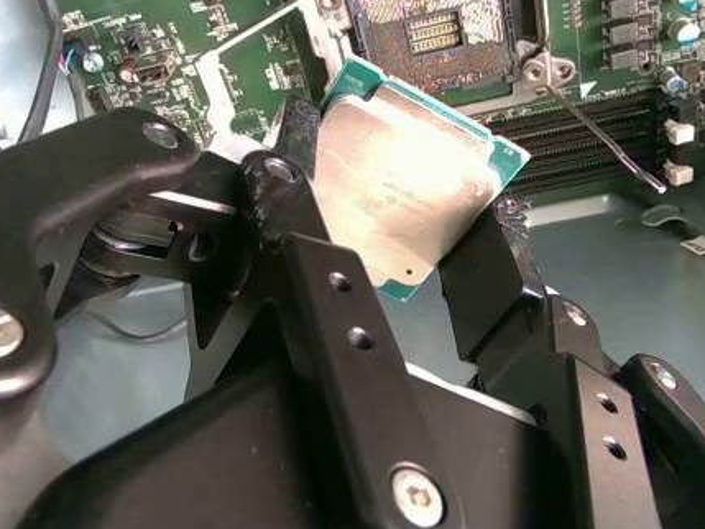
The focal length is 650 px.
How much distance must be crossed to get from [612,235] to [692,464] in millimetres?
194

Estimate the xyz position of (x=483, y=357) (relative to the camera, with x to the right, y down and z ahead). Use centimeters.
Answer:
(2.5, 1.8, 12.8)

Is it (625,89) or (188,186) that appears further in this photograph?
(625,89)

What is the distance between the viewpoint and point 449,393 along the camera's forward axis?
8.9 cm

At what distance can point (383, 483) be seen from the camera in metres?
0.065

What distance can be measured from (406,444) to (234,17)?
0.212 metres

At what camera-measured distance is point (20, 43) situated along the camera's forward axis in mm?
259

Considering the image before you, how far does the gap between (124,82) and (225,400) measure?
222 millimetres

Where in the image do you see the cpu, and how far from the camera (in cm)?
[401, 189], 14.4 cm

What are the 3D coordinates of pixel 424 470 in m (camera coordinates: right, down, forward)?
(0.007, 0.021, 0.068)

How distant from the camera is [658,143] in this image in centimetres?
27.1

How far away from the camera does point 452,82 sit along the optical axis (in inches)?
10.03

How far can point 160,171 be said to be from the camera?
9.9cm

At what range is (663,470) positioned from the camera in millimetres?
102

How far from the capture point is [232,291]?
111mm

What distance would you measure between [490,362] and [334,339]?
0.176ft

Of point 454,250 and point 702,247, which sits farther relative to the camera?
point 702,247

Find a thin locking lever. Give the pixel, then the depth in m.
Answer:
[615, 150], 0.228 m

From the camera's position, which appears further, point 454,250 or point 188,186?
point 454,250
